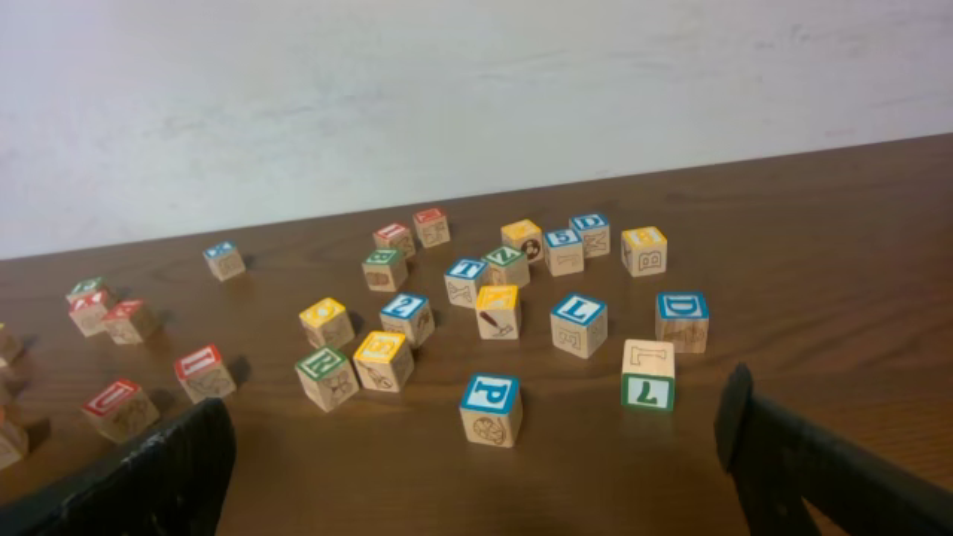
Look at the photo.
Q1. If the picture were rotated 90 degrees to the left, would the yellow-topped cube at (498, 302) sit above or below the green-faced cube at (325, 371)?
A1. above

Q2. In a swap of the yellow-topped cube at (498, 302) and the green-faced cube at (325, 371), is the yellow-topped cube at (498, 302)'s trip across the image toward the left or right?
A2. left

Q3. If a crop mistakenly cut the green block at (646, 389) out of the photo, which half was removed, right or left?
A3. right

